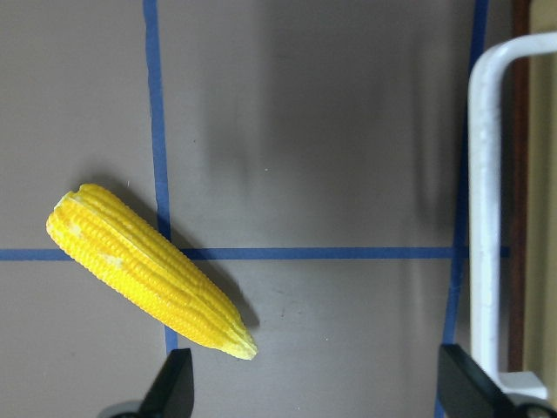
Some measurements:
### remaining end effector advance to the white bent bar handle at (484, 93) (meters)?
0.017 m

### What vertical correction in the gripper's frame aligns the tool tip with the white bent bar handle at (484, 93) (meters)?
Up by 0.104 m

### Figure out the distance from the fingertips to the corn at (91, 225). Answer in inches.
7.3 in

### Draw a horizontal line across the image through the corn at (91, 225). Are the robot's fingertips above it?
No

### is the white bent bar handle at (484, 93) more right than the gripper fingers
Yes

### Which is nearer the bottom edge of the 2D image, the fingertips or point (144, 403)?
Point (144, 403)

